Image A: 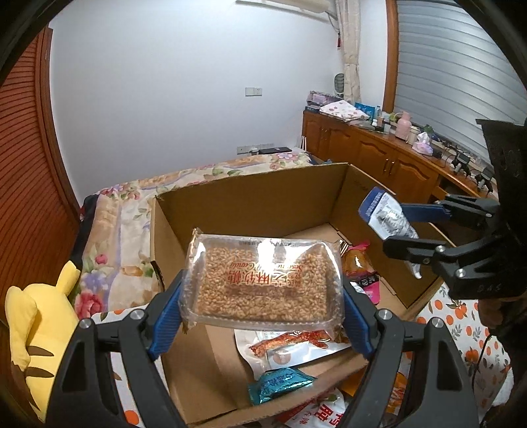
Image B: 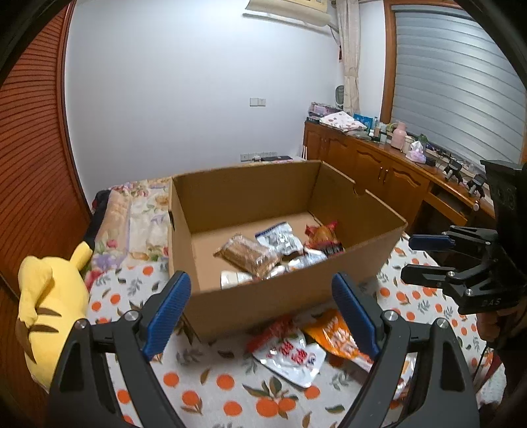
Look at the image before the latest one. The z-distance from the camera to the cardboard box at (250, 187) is 11 inches.
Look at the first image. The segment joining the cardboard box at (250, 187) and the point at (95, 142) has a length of 74 inches.
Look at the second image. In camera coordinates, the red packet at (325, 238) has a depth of 14 inches.
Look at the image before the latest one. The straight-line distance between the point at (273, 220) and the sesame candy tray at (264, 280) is 9 inches.
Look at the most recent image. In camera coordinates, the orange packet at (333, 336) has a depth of 8 inches.
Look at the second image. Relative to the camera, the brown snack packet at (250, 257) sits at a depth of 12 inches.
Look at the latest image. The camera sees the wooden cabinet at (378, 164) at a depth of 53 inches.
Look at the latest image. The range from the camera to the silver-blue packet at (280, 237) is 14 inches.
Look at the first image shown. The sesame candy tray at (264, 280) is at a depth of 4 inches.
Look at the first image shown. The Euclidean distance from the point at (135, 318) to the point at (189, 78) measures 73 inches.
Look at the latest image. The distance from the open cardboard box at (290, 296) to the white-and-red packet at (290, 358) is 3 inches.
